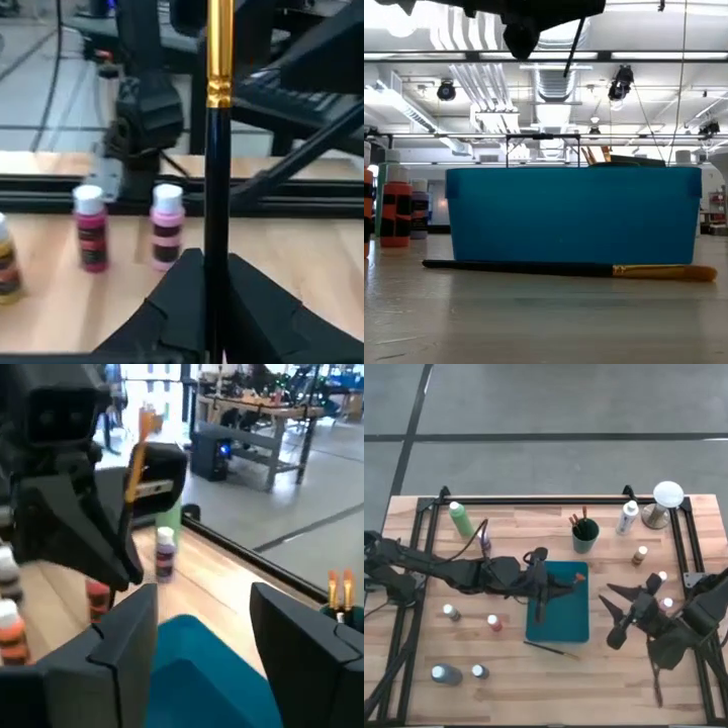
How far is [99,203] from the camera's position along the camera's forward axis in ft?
1.375

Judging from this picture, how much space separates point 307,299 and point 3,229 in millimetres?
318

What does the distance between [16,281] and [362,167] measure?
558 mm

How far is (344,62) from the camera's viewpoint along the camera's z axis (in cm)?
15.3

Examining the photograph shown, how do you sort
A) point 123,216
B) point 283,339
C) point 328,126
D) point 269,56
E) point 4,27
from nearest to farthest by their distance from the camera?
point 283,339 → point 269,56 → point 328,126 → point 123,216 → point 4,27

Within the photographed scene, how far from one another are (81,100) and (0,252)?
9.835 ft

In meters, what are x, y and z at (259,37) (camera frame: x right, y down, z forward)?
(0.037, -0.069, 0.198)

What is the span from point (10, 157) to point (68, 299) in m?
0.339

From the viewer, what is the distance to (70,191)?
1.914 feet

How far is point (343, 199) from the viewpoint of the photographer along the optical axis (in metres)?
0.582

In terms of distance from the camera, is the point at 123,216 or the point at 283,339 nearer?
the point at 283,339

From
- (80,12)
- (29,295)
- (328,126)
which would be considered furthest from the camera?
(80,12)

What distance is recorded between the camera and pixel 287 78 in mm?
138

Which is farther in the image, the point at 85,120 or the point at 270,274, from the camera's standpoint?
the point at 85,120

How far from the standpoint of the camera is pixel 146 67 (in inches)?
18.68

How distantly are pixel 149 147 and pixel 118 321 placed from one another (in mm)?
214

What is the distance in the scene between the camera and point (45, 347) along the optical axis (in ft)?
1.215

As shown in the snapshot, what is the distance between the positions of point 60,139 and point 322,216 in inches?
91.25

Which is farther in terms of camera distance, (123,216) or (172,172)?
(172,172)

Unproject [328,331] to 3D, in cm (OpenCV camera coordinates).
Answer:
(2.3, 2.4, 6.4)

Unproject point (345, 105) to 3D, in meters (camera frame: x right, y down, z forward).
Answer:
(0.288, -0.134, 0.730)

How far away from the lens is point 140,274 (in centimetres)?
45.8

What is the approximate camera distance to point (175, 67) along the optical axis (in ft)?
2.751
